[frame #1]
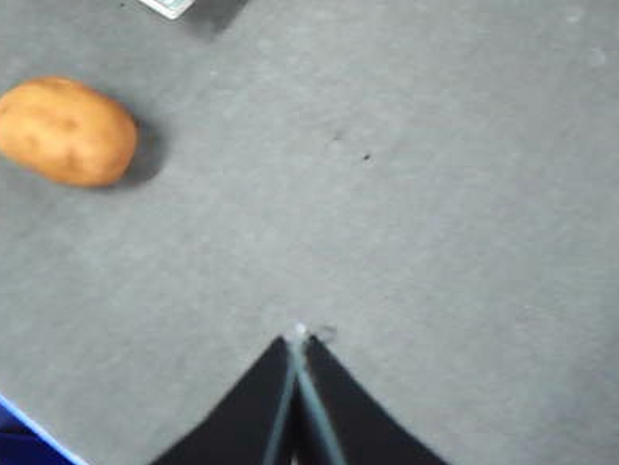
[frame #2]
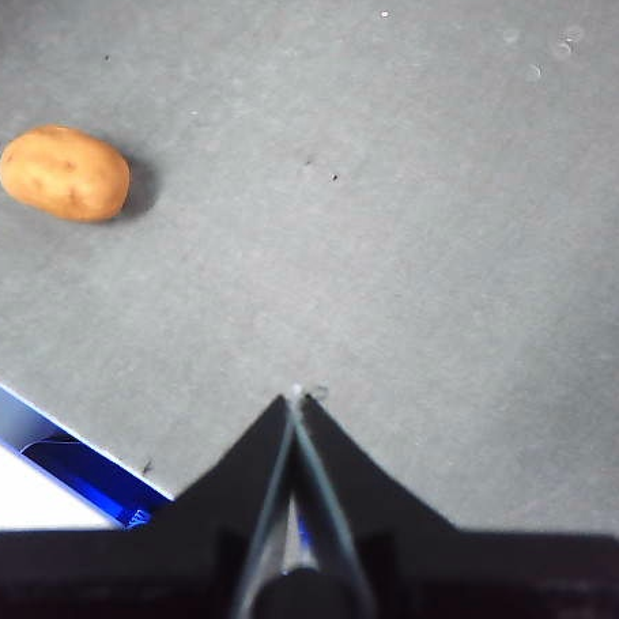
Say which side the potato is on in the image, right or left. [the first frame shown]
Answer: left
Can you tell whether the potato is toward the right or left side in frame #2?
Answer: left
